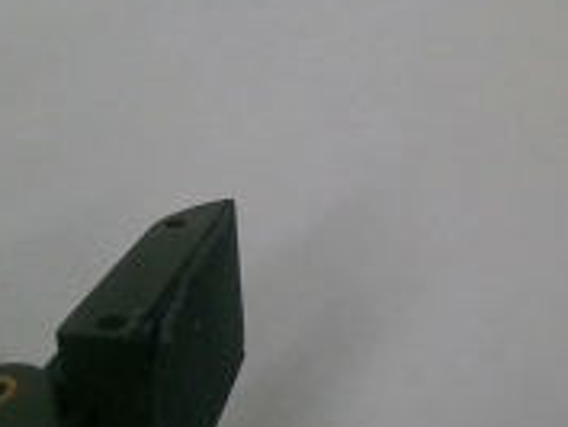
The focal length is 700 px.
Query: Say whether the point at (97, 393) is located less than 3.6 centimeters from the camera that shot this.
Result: nope
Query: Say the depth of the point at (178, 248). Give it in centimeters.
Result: Depth: 8.9 centimeters.
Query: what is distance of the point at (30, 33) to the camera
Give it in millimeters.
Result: Close to 180 millimeters.
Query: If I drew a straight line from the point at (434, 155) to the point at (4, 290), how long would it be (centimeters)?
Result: 10.8 centimeters
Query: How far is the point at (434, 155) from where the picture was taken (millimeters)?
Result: Its depth is about 186 millimeters.
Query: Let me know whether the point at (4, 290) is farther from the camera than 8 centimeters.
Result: yep
